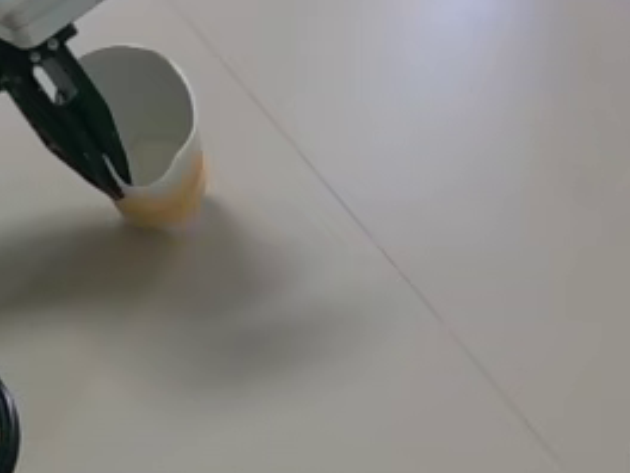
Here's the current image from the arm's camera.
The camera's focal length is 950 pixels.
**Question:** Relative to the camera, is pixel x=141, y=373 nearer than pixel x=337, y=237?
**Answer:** Yes

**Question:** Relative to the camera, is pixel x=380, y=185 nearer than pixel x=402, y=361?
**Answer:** No

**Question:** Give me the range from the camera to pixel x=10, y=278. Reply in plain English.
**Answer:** Pixel x=10, y=278 lies at roughly 45.4 cm from the camera.

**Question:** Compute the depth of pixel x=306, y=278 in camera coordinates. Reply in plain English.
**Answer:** Pixel x=306, y=278 appears at a camera distance of 48.5 cm.

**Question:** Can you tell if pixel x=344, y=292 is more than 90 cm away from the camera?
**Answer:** No

